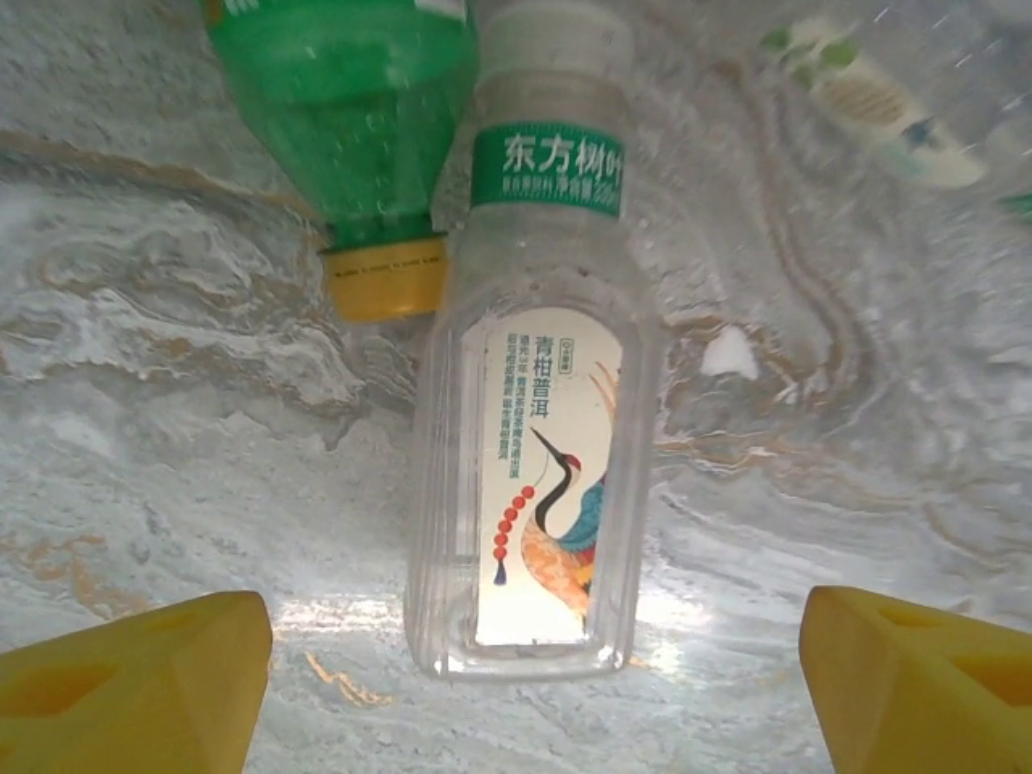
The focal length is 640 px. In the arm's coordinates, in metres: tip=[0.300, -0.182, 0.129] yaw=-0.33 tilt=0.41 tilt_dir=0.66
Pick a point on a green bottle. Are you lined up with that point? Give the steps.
Green bottle: at (352, 89)
Where the gripper would land: (480, 521)
Offset right in the image ~ -0.025 m
Offset up in the image ~ 0.093 m
Image right, in the arm's axes = (cos(yaw), sin(yaw)) = (cos(-0.33), sin(-0.33)) = (0.946, -0.324)
Image up, in the arm's axes = (-sin(yaw), cos(yaw)) = (0.324, 0.946)
Move = offset right * image right + offset up * image up = -0.025 * (0.946, -0.324) + 0.093 * (0.324, 0.946) = (0.006, 0.096) m
Target = tip + move = (0.300, -0.182) + (0.006, 0.096) = (0.306, -0.086) m
Distance to move = sqrt(0.006**2 + 0.096**2) = 0.096 m
Lined up (within 0.02 m)? 0.096 >= 0.02, so no
